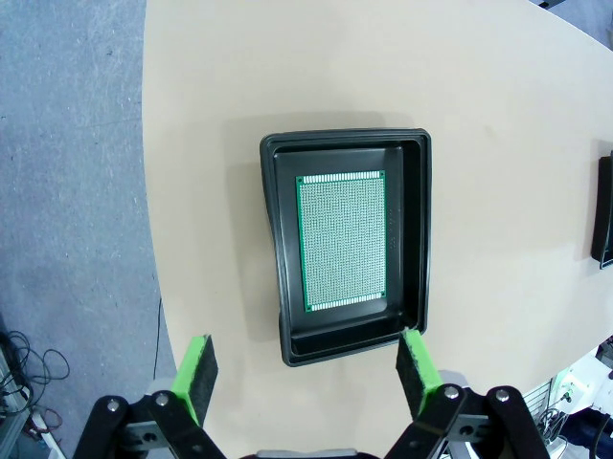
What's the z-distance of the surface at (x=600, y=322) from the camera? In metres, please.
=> Approx. 0.500 metres
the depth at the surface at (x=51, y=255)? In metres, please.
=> Approx. 1.001 metres
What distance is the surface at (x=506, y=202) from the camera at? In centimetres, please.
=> Approx. 34.5 centimetres
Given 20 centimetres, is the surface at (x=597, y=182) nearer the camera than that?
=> Nope
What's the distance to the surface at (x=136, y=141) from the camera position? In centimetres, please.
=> Approx. 101.0 centimetres
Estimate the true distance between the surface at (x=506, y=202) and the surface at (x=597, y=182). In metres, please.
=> Approx. 0.243 metres
